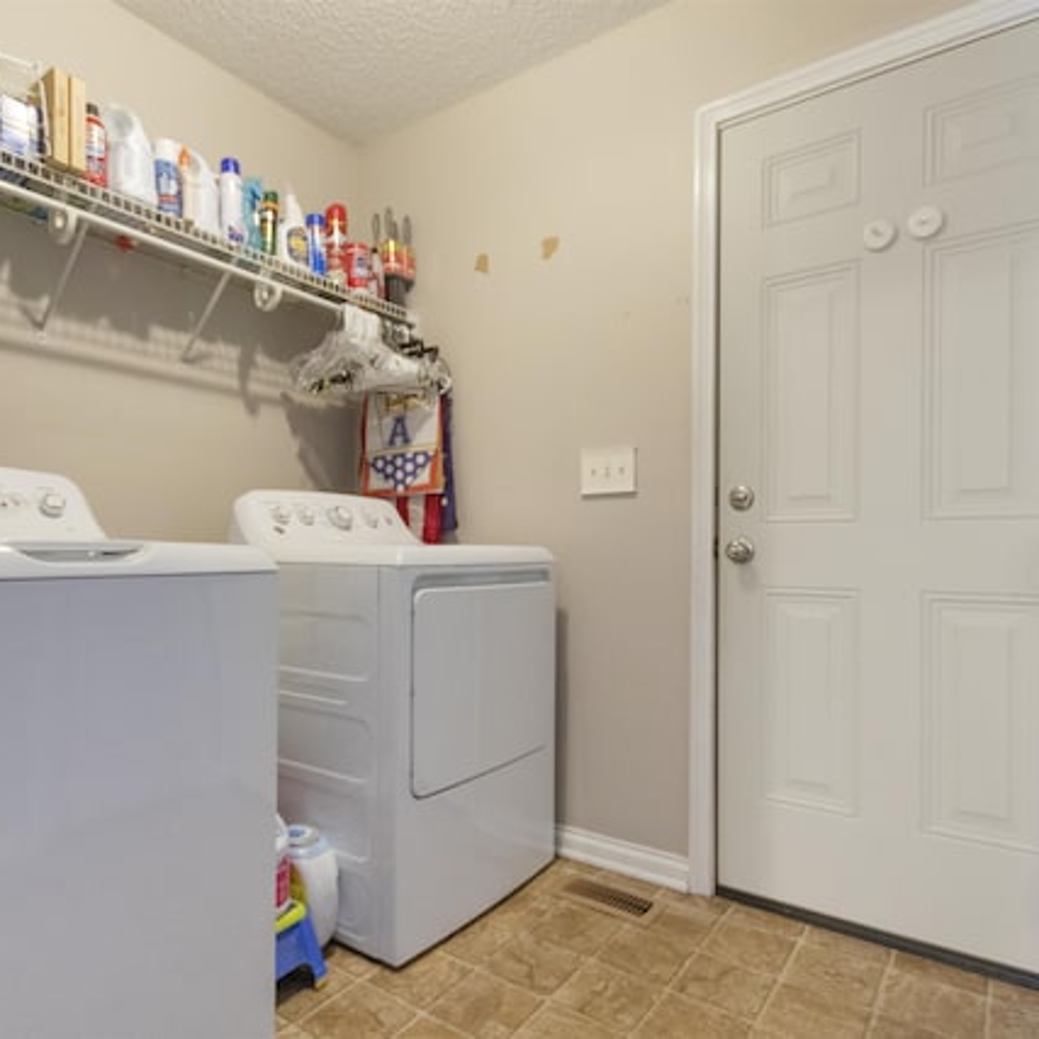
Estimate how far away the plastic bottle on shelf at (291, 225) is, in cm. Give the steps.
Edge pixels: (291, 192), (293, 265)
Physical span ≈ 20.6 cm
Apparent span = √((293 - 291)² + (265 - 192)²) = 73 px
Focal length ≈ 700 px
Depth = focal length × physical span / apparent span = 700 × 20.6 / 73 = 197.5 cm
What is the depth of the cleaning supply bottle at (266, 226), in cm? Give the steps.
Edge pixels: (267, 190), (267, 254)
Physical span ≈ 17.1 cm
Apparent span = 254 - 190 = 64 px
Depth = focal length × physical span / apparent span = 700 × 17.1 / 64 = 187.0 cm
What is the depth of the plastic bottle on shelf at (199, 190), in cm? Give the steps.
Edge pixels: (195, 152), (203, 231)
Physical span ≈ 19.6 cm
Apparent span = √((203 - 195)² + (231 - 152)²) = 79 px
Depth = focal length × physical span / apparent span = 700 × 19.6 / 79 = 173.7 cm
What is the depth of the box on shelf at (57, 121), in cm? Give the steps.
Edge pixels: (58, 67), (58, 169)
Physical span ≈ 20.9 cm
Apparent span = 169 - 67 = 102 px
Depth = focal length × physical span / apparent span = 700 × 20.9 / 102 = 143.4 cm
